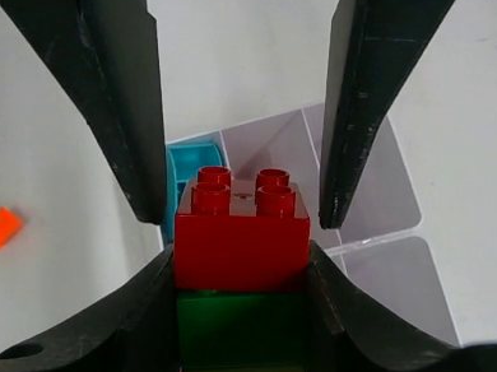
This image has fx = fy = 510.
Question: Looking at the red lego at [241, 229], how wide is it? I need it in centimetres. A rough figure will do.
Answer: 3cm

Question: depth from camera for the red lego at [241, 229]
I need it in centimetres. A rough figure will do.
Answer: 12cm

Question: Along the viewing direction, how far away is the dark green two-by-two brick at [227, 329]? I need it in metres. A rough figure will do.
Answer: 0.13m

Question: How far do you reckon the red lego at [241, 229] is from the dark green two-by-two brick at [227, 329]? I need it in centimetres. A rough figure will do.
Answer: 3cm

